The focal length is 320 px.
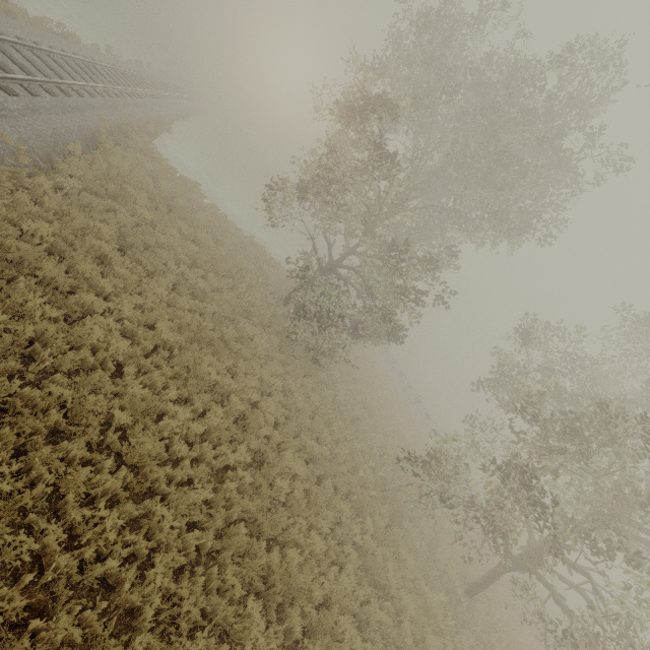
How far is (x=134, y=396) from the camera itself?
6988 mm

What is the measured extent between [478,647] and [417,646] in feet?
12.0

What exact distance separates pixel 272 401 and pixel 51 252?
7.16 m

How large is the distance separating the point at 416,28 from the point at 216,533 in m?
19.6

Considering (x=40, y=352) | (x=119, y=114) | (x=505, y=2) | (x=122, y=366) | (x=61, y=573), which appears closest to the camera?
(x=61, y=573)

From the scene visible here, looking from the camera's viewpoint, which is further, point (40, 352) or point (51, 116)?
point (51, 116)

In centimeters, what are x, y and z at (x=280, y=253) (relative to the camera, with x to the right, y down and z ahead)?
(-437, -708, 3216)

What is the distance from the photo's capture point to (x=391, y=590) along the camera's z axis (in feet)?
31.6

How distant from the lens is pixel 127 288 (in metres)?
8.98

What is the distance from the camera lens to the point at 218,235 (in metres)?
17.9

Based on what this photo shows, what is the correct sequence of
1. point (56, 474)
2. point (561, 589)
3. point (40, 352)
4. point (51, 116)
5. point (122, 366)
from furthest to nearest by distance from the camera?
1. point (561, 589)
2. point (51, 116)
3. point (122, 366)
4. point (40, 352)
5. point (56, 474)

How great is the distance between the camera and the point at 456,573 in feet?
48.1

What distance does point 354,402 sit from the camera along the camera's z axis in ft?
61.0

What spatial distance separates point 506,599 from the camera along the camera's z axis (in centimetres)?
1758

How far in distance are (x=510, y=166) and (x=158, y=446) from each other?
1520 centimetres

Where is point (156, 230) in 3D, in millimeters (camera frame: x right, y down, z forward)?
(-6461, -3650, 12492)

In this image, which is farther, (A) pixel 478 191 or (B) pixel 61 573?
(A) pixel 478 191

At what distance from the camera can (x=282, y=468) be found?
360 inches

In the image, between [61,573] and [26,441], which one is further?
[26,441]

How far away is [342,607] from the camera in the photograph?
7691 mm

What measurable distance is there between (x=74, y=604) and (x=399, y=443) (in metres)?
18.0
